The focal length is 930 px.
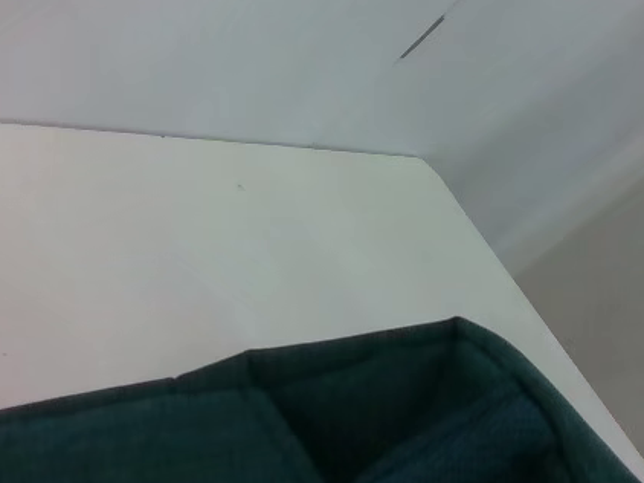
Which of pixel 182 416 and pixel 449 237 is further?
pixel 449 237

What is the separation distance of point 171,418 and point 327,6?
0.876ft

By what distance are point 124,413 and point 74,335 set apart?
0.143 ft

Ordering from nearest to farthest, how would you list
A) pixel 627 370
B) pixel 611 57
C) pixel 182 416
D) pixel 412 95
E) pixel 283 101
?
pixel 182 416 → pixel 283 101 → pixel 412 95 → pixel 611 57 → pixel 627 370

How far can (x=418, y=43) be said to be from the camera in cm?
67.7

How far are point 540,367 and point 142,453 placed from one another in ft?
1.520

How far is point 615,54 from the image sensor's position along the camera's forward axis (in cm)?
94.5

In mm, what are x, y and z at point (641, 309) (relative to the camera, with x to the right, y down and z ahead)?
(545, 116, 1573)

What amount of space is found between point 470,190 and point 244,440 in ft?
2.190

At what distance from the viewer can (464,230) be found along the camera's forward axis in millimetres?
871

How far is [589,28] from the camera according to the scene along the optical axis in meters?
0.839

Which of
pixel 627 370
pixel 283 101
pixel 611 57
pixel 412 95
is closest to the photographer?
pixel 283 101

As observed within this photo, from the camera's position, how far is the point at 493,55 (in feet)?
2.533

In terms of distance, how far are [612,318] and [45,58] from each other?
131.4 centimetres

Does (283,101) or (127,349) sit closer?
(127,349)

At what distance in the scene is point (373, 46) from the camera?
643mm

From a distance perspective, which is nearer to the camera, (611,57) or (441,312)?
(441,312)

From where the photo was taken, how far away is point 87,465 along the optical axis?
0.393 m

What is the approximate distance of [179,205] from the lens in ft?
1.843

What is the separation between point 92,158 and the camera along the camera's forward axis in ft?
1.739

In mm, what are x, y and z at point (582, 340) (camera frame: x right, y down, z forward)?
(454, 172, 1615)

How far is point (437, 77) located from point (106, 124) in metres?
0.304

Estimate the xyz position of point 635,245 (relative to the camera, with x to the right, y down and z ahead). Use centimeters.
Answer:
(53.9, 0.7, 158.5)
